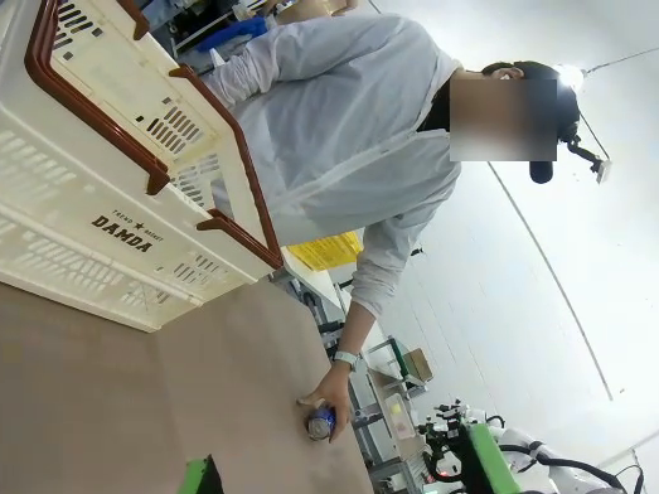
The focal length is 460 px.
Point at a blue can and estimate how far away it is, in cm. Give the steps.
Location: (323, 416)
Edge pixels: (321, 407), (321, 439)
Span in pixels = 439 − 407 = 32 px
Actual span ≈ 7.1 cm
Depth = focal length × actual span / span in pixels = 460 × 7.1 / 32 = 102.1 cm
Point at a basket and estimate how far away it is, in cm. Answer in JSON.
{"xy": [88, 175], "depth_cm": 29.9}
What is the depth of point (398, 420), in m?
2.896
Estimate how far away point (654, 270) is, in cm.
364.1
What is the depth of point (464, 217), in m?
4.584
